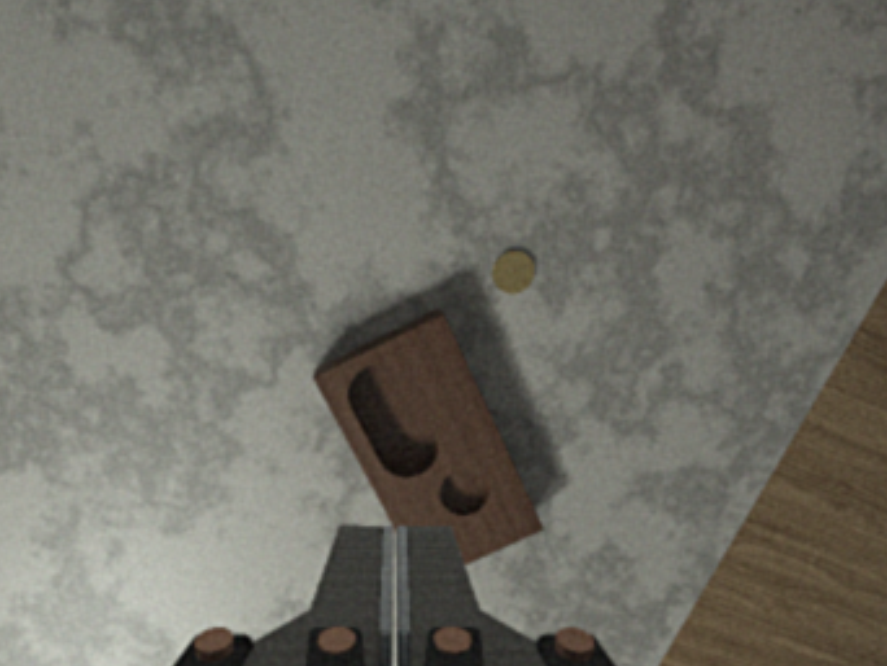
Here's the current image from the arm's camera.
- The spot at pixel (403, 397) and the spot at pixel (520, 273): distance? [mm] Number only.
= 79
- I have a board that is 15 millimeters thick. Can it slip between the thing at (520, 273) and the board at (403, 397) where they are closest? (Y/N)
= Y.
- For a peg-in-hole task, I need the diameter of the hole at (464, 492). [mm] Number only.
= 24
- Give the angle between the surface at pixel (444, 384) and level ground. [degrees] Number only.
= 0
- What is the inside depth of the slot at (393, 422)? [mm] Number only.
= 14
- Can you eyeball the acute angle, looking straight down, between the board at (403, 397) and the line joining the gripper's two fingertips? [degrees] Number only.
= 64
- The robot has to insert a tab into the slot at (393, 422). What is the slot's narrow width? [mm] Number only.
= 29
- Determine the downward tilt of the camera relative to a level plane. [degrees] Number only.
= 78
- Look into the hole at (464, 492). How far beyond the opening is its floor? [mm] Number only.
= 8
